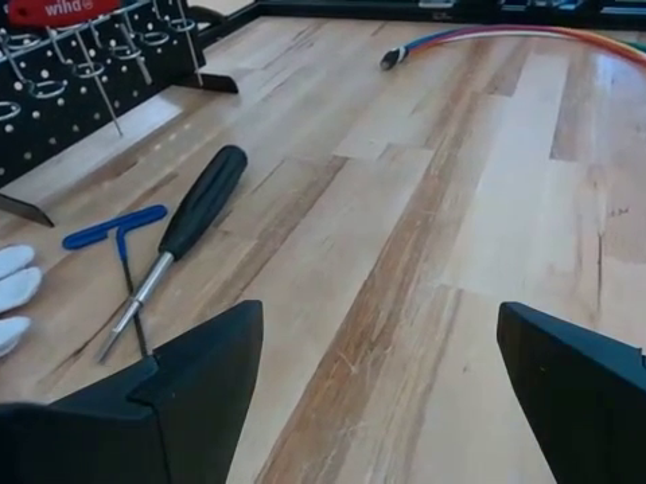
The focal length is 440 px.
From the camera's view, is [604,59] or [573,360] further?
[604,59]

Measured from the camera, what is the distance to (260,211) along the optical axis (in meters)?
0.345

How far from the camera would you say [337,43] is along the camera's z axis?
61.8 cm

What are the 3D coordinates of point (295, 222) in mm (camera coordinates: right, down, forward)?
(-20, -15, 330)

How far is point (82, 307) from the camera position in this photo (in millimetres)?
290

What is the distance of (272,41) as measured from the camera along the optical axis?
0.661m

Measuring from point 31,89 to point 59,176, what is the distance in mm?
82

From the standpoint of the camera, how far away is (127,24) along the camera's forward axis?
1.409ft

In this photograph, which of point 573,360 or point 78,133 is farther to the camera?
point 78,133

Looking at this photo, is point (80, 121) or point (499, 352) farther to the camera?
point (80, 121)

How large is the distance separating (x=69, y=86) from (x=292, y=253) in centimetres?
27.7

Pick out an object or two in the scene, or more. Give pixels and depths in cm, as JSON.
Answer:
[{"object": "key", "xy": [113, 231], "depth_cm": 34.8}, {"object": "screwdriver", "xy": [195, 215], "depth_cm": 32.0}]

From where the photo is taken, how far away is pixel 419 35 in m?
0.603

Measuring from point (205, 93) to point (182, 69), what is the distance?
43 mm

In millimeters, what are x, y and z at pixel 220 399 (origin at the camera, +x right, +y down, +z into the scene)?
(-19, 29, 81)

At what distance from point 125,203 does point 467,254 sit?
0.923 ft

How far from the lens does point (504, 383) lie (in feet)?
0.701

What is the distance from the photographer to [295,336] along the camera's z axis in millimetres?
252
